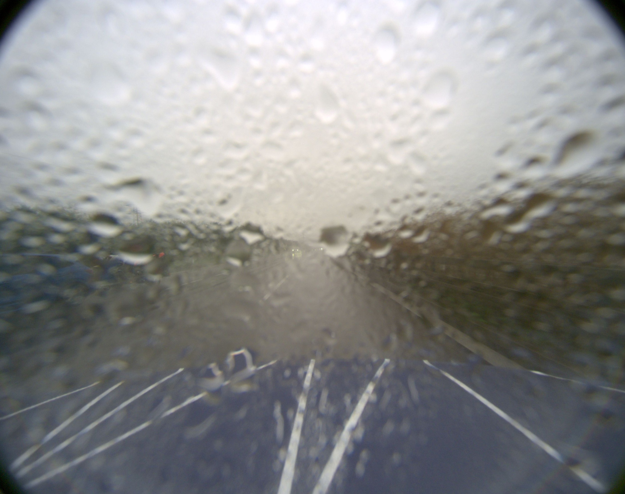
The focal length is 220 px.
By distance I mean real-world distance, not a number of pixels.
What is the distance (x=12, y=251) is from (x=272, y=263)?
57.0ft

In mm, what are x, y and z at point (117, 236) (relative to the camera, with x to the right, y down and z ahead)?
(-20935, -1445, 23455)

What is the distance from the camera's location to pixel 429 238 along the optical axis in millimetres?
6579

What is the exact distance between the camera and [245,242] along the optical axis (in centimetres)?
6053

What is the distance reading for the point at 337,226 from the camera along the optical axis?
11.8 ft

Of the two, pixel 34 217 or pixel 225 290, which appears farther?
pixel 34 217

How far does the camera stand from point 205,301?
7.07 metres

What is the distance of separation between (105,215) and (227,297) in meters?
24.5

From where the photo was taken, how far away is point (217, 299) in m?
7.37

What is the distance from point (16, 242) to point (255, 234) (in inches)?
2171

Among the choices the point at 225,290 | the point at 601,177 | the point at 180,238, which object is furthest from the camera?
the point at 180,238

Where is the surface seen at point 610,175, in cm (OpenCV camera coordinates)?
(386, -96, 285)

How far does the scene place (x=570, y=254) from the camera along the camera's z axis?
3.46m

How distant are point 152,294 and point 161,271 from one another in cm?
199

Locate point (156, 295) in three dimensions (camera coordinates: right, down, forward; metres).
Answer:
(-6.00, 1.74, 8.38)

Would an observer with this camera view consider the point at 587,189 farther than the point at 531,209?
No

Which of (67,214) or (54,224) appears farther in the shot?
(67,214)

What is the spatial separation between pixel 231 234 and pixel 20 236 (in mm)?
36125

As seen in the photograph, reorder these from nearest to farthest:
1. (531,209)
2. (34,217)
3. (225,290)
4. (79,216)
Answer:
1. (531,209)
2. (225,290)
3. (34,217)
4. (79,216)

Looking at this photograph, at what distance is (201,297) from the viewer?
7659 millimetres

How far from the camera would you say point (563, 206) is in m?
3.59

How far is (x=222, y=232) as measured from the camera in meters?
42.0

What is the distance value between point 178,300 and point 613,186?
32.4 ft
